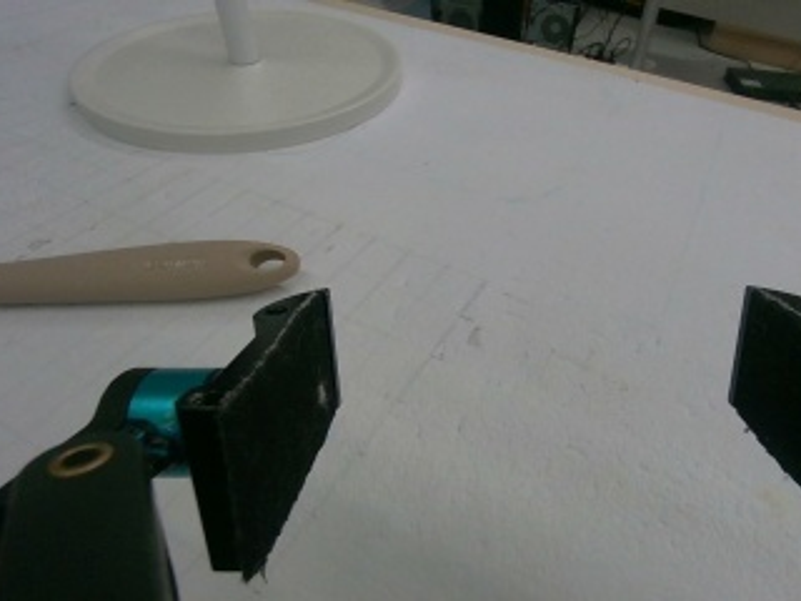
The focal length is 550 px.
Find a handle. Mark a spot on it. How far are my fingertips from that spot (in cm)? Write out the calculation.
Where the fingertips would meet: at (520, 331), depth ≈ 11.2 cm
Handle: at (214, 269), depth ≈ 21.4 cm
Forward = object depth - fingertip depth = 21.4 - 11.2 = 10.2 cm
Right of the fingertips ≈ -11.3 cm
Down from the fingertips ≈ -1.9 cm
Straight-line distance = sqrt(forward^2 + right^2 + down^2) = sqrt(10.2^2 + (-11.3)^2 + (-1.9)^2) = 15.3 cm
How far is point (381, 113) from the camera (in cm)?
34.5
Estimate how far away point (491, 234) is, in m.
0.26
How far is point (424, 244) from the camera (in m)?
0.26
